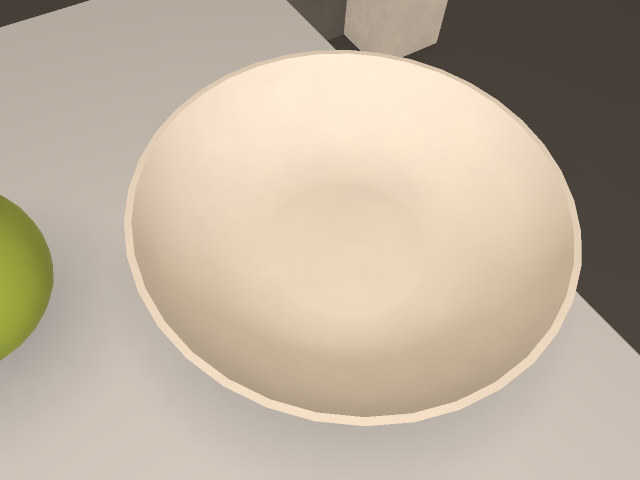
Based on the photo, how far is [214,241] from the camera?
256 mm

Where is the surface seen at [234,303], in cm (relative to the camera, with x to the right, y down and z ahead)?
(-3.9, 2.9, 23.9)

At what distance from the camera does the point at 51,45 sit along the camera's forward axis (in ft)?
1.127

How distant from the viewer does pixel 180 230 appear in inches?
9.66

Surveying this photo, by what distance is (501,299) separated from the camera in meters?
0.236

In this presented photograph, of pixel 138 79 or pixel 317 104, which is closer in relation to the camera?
pixel 317 104

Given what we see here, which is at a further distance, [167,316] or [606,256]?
[606,256]

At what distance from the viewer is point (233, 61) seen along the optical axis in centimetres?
34.2

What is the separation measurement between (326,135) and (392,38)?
1454mm

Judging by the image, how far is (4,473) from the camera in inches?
8.14

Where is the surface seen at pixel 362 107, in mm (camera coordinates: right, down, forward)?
(24, -74, 294)

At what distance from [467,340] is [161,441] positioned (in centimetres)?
13.4

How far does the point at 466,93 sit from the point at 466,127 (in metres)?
0.017

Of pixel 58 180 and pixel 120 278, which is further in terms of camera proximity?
pixel 58 180

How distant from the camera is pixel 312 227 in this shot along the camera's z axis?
0.887 ft

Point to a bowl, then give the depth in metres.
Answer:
(353, 237), 0.268 metres

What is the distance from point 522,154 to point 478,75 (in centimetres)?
156.3

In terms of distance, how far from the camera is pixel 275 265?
0.258 m
